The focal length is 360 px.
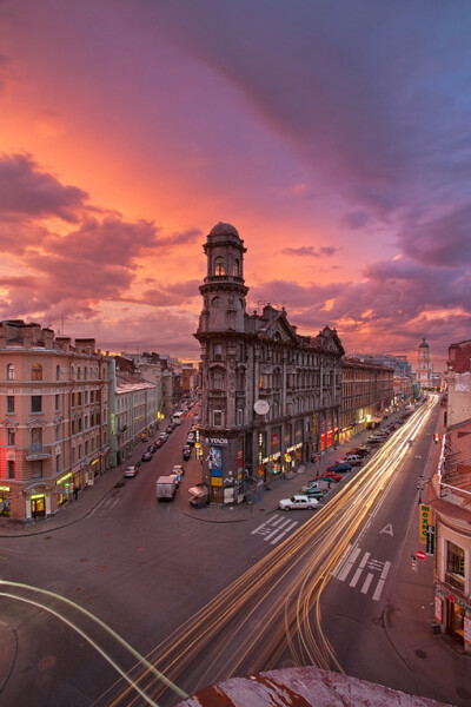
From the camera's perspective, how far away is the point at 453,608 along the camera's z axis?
20.2 m

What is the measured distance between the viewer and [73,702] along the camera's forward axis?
51.4 feet

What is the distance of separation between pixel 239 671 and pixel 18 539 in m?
26.0

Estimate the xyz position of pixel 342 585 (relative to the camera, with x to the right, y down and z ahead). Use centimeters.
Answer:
(743, 1612, 2517)

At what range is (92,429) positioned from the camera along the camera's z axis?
5059 centimetres

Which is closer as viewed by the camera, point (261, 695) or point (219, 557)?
point (261, 695)

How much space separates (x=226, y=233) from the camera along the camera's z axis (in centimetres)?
4419

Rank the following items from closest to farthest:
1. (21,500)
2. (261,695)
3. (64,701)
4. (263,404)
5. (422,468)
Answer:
(261,695) → (64,701) → (21,500) → (263,404) → (422,468)

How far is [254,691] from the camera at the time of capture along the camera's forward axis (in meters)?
10.8

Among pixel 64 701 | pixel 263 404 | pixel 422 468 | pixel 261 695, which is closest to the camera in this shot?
pixel 261 695

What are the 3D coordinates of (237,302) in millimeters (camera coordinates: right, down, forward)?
(217, -6284, 44312)

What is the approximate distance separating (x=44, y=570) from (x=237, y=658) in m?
17.2

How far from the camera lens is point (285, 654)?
18.4 m

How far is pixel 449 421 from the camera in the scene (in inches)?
1849

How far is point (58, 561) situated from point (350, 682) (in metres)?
25.4

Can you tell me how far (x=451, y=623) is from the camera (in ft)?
66.2

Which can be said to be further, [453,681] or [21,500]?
[21,500]

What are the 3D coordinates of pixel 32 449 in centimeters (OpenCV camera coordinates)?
(-2100, 992, 3734)

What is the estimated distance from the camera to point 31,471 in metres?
37.4

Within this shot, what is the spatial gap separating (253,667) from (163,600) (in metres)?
8.20

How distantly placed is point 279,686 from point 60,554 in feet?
83.5

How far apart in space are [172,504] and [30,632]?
22633mm

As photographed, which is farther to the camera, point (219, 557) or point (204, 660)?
point (219, 557)
